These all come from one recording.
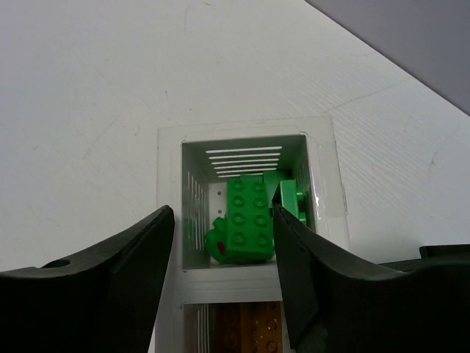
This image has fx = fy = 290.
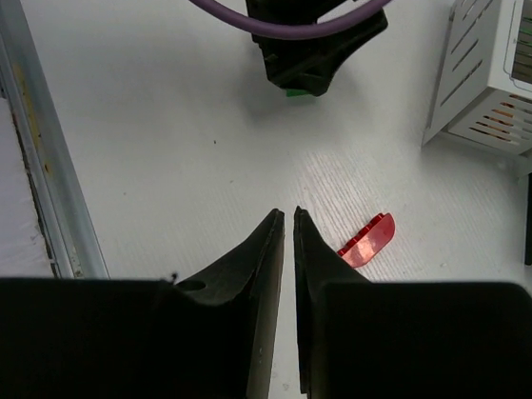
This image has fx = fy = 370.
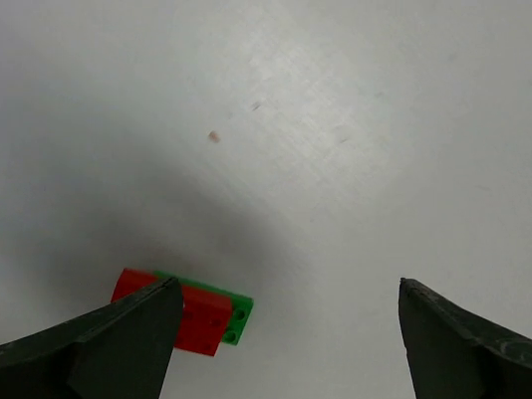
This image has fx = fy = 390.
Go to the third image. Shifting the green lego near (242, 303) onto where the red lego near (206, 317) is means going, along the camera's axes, 1.7 cm left, 0.4 cm down and 2.5 cm back.
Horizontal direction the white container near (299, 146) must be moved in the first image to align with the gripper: left.
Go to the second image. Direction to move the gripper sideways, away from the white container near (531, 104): left.
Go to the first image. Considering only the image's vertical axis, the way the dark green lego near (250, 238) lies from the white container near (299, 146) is down.
